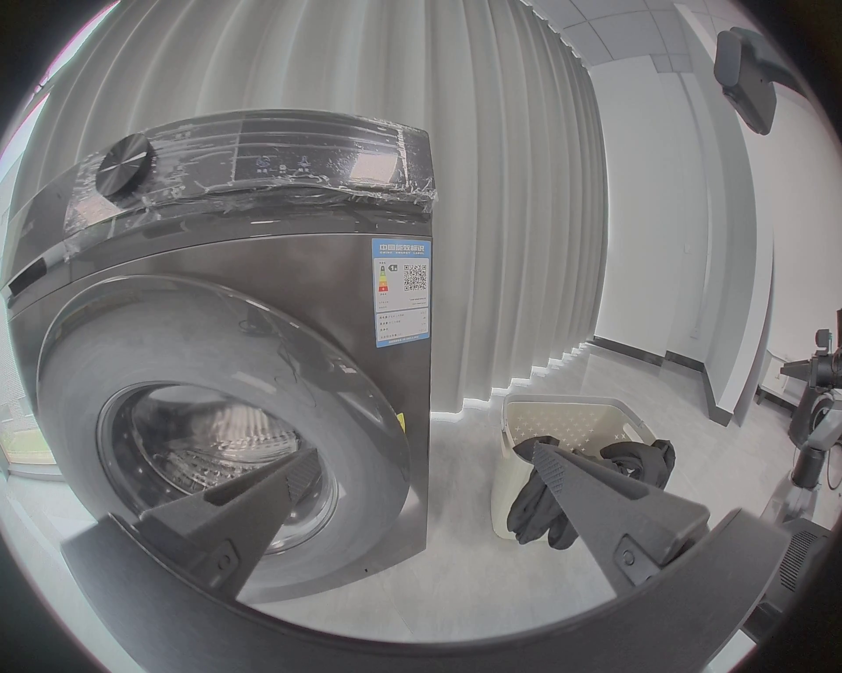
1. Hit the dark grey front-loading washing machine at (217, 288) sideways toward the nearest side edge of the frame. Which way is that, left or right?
Left.
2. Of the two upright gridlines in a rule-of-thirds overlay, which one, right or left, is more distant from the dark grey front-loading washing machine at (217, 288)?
Right.
